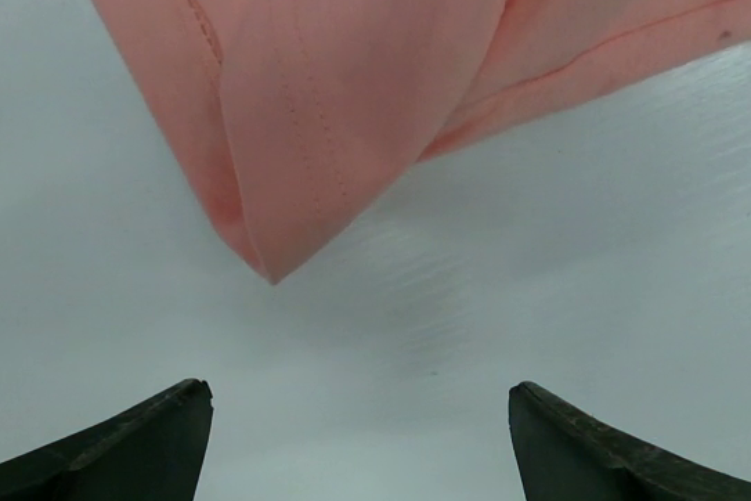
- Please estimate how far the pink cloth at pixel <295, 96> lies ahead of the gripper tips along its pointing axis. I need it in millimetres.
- The pink cloth at pixel <295, 96> is 43 millimeters ahead.
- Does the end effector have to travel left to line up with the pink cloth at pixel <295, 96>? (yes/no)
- yes
